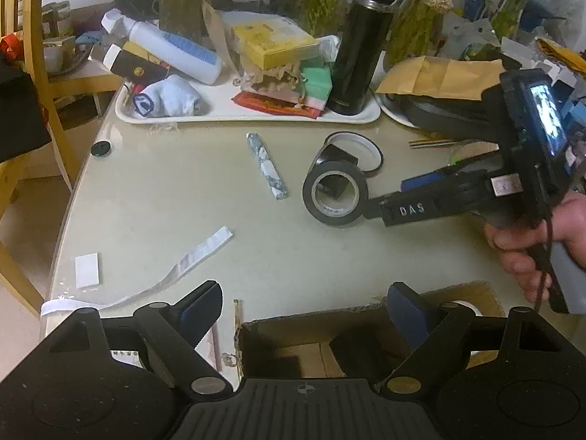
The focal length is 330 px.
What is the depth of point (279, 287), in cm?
32.3
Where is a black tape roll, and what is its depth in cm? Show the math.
Location: (329, 215)
Edge pixels: (302, 193), (368, 193)
Size in the image = 368 − 302 = 66 px
True size ≈ 7.1 cm
Depth = focal length × true size ÷ size in the image = 330 × 7.1 ÷ 66 = 35.5 cm
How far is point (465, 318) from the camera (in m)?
0.091
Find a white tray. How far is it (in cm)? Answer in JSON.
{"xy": [218, 107], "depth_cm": 47.8}
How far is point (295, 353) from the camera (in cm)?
27.6
